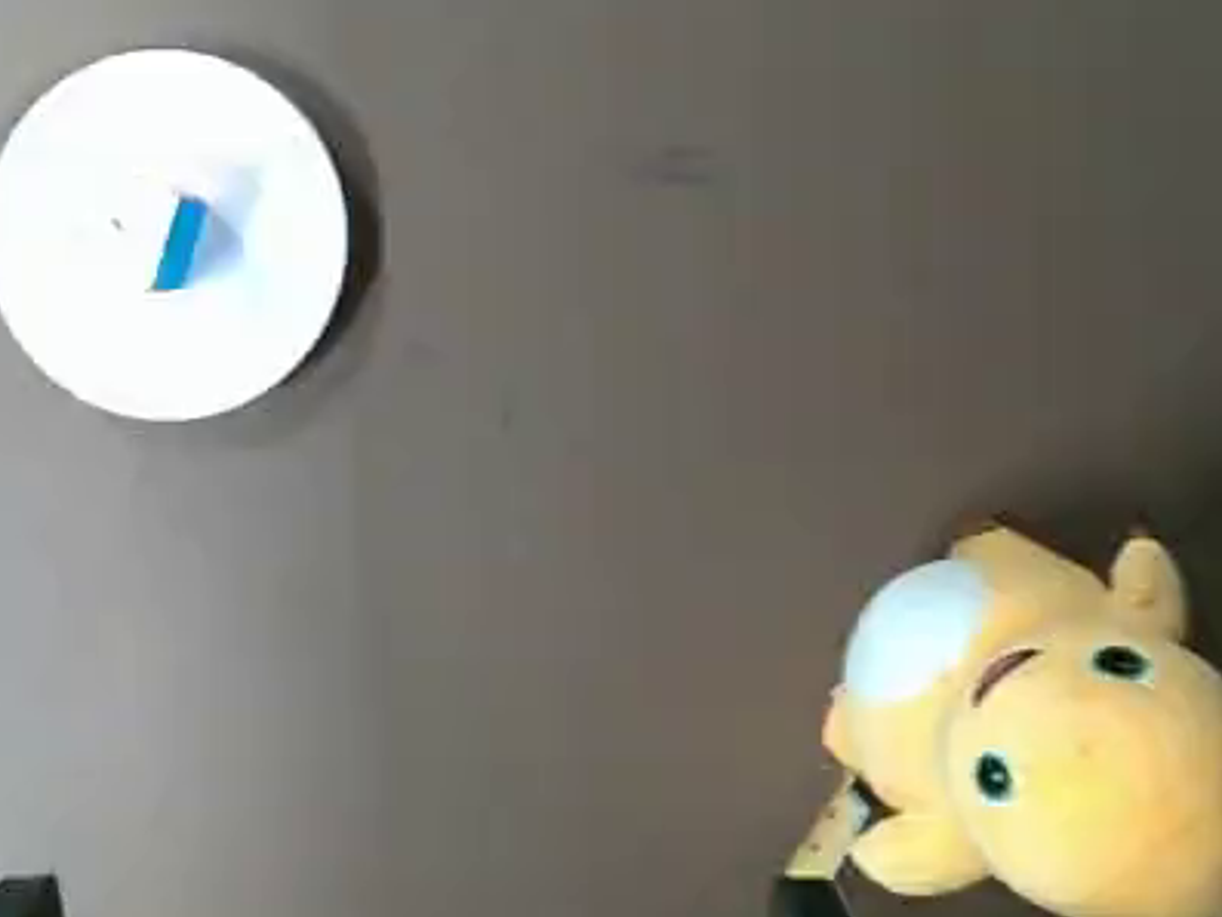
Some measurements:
### If arms enter from the left and right edges of the photo and the nearer arm always does the grasp, should the right arm take the white plate at column 143, row 130?
A) yes
B) no
B

### Which side of centre, right or left, is the only one the white plate at column 143, row 130 is present in?
A) right
B) left
B

